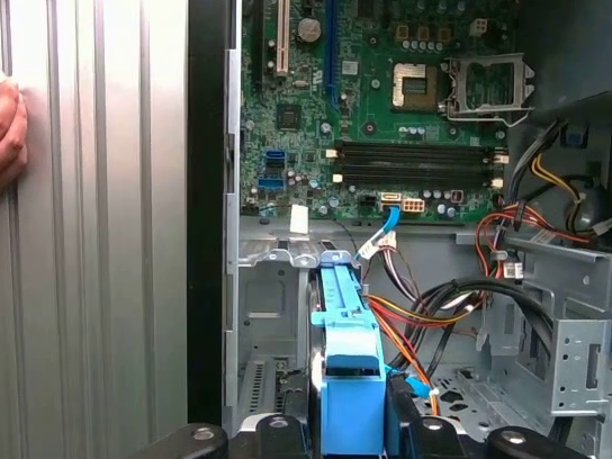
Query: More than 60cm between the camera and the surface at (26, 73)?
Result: No
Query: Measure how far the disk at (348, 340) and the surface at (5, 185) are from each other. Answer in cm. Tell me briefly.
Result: approx 37.4cm
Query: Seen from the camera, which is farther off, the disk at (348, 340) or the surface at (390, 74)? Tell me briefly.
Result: the surface at (390, 74)
